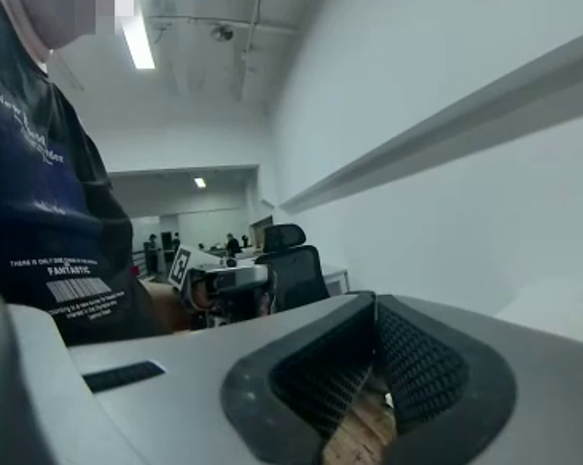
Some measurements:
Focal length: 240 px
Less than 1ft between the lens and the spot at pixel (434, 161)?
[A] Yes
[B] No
[B] No
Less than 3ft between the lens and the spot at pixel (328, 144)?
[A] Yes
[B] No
[B] No
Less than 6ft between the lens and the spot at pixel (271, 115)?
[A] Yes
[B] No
[B] No
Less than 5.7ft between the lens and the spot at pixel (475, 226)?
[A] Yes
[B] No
[A] Yes
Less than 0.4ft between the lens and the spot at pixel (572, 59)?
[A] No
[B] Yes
[A] No
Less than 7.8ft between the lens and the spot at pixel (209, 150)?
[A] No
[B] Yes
[A] No
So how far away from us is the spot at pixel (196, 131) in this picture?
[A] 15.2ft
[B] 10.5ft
[B] 10.5ft
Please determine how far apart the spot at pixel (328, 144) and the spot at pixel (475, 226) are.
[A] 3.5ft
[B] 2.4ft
[A] 3.5ft
